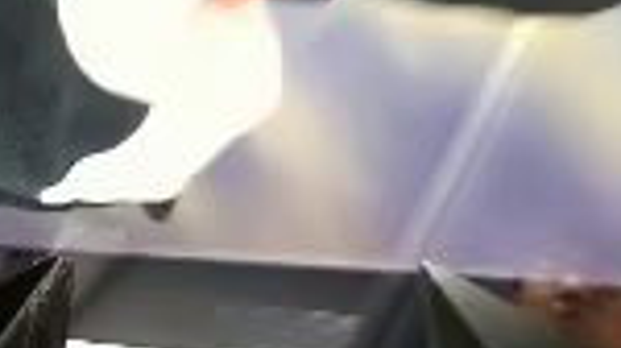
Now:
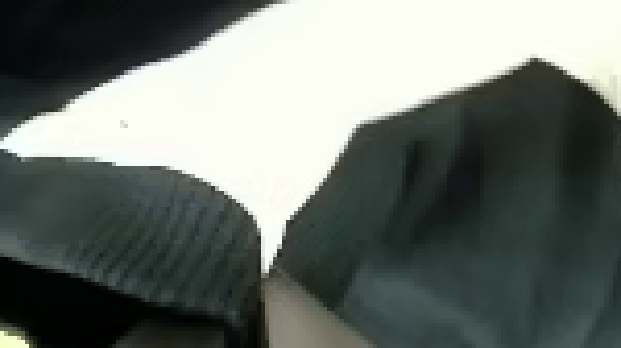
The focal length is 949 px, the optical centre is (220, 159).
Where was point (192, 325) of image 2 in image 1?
on the gripper
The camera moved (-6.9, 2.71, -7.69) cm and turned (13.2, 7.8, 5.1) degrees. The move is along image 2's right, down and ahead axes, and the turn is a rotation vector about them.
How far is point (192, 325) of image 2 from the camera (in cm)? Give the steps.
Match in image 1: it moves with the camera, so can't triangulate
Estimated depth ≈ 13.3 cm
